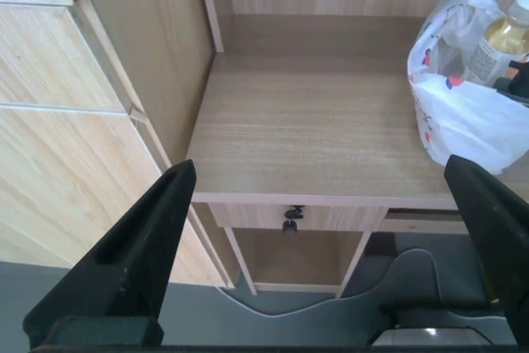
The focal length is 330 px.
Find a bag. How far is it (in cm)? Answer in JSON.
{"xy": [477, 126], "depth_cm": 42.3}
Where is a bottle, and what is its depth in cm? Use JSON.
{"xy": [509, 39], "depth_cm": 44.3}
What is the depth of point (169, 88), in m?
0.48
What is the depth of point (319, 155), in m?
0.50
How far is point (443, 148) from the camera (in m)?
0.44
